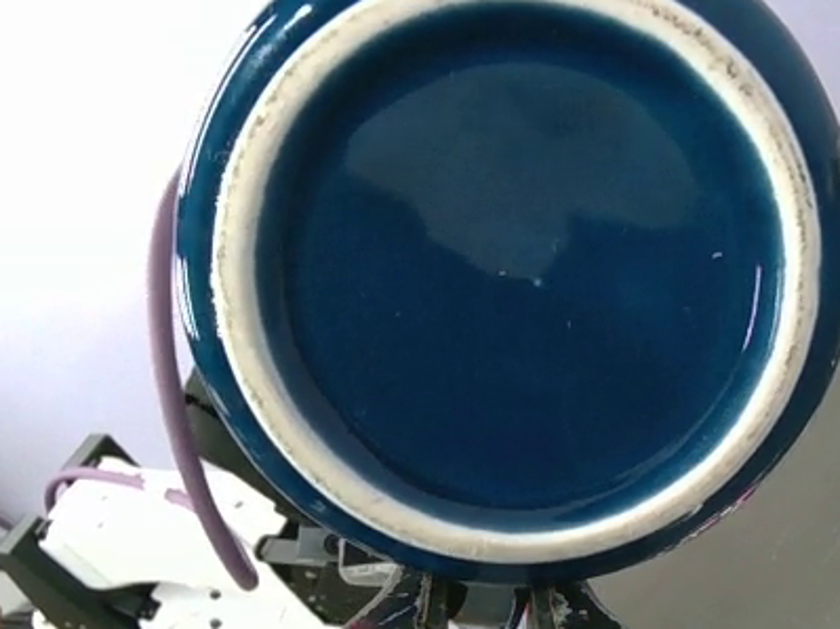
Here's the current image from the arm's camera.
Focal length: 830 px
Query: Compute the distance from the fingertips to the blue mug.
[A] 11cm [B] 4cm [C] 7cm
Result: [C]
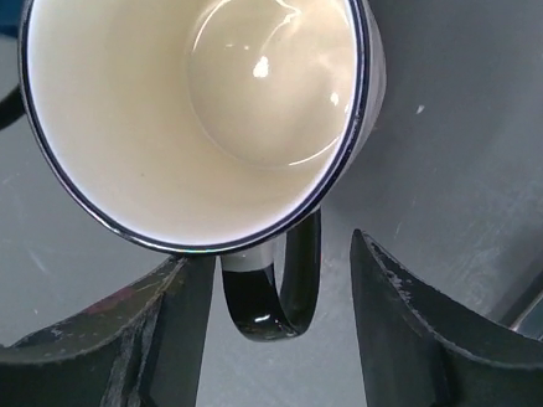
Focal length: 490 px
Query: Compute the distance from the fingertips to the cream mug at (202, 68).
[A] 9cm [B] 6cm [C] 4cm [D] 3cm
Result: [B]
